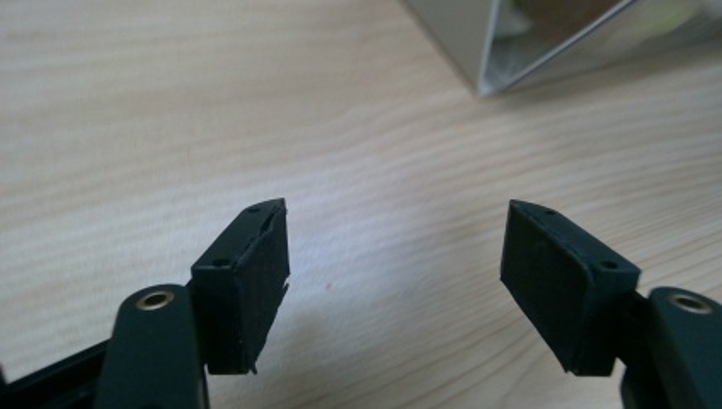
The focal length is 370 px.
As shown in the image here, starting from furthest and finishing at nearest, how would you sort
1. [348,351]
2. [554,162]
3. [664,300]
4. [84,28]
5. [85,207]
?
[84,28] → [554,162] → [85,207] → [348,351] → [664,300]

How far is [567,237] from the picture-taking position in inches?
3.04

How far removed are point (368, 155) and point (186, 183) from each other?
0.075 metres

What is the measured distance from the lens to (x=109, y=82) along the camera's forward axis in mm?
174

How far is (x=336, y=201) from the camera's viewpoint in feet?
0.482

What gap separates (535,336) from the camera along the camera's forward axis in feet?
0.405

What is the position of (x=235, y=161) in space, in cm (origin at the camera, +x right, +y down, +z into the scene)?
(-5.2, -1.8, 15.4)

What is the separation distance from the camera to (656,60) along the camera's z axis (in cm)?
20.1

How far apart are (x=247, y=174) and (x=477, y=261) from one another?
0.097 metres

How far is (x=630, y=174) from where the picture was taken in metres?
0.161

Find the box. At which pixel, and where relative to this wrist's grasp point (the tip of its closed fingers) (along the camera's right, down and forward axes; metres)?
(511,43), offset (0.062, -0.084, 0.061)

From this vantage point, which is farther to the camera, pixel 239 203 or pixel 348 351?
pixel 239 203

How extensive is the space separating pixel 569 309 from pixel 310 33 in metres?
0.184

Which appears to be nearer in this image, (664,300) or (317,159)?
(664,300)

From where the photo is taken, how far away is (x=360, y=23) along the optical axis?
20.7 cm

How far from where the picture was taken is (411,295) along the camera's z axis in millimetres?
129

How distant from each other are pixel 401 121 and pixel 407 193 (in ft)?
0.128

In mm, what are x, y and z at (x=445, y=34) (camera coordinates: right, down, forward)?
(43, -88, 190)
